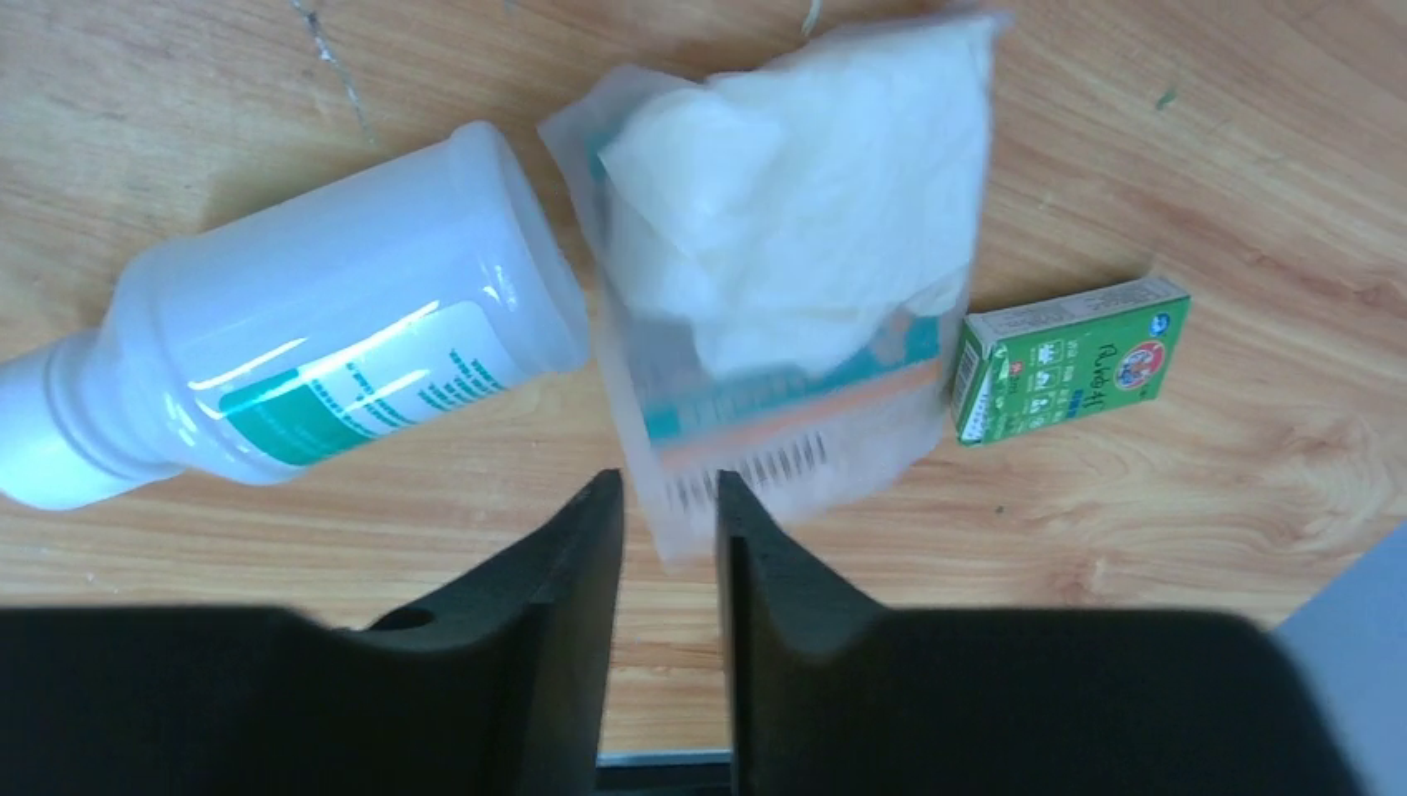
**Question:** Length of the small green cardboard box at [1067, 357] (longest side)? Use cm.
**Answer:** 6.0 cm

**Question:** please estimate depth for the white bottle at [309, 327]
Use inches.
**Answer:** 4.3 in

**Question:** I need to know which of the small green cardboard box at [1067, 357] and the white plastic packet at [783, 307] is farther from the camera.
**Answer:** the small green cardboard box

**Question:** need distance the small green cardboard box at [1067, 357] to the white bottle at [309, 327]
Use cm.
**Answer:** 17.1 cm

